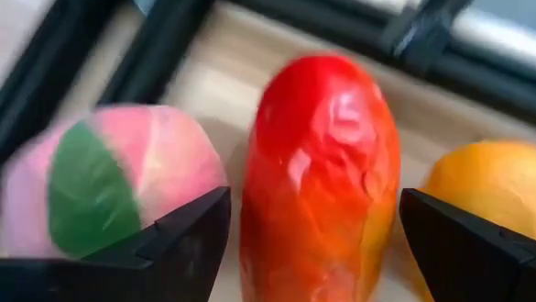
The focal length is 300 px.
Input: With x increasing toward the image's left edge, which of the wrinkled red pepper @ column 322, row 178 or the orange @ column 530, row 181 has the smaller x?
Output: the orange
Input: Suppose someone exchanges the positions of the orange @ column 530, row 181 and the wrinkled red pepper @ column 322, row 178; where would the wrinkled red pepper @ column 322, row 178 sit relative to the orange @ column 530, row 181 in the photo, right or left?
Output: right
